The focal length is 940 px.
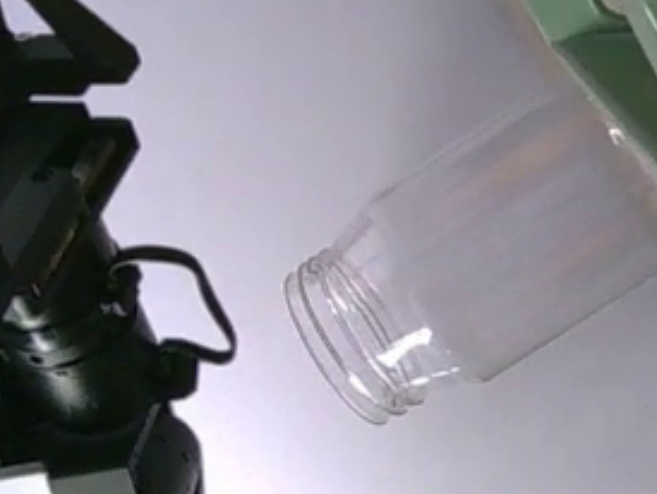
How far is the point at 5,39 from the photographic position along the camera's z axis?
411 mm

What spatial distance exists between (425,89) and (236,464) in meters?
0.37

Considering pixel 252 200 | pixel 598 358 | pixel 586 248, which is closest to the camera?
pixel 586 248

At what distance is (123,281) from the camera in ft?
1.41

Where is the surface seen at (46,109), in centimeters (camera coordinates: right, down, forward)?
(-11.8, -5.9, 42.2)

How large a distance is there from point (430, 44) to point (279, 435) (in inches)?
14.39

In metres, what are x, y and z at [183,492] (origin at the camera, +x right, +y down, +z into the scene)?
(-0.068, 0.119, 0.466)

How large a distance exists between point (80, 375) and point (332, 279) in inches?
6.31

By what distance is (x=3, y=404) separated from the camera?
0.44 metres

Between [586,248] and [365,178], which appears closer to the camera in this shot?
[586,248]

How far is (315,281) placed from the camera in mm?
320

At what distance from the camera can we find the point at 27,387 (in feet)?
1.42

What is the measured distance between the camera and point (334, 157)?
2.684ft

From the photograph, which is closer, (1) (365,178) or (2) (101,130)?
(2) (101,130)

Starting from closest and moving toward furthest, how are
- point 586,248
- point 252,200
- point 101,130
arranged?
point 586,248 < point 101,130 < point 252,200

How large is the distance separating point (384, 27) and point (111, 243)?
0.44 metres

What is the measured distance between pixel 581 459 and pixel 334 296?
0.55 m

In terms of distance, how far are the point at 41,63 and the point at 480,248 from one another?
0.723 ft

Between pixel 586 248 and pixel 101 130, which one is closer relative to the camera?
pixel 586 248

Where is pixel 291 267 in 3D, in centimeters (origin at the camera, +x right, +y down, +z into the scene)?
(-3.0, 1.8, 83.2)

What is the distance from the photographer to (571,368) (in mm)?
785

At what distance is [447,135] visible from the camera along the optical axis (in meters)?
0.80

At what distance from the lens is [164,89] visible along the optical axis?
84.7cm
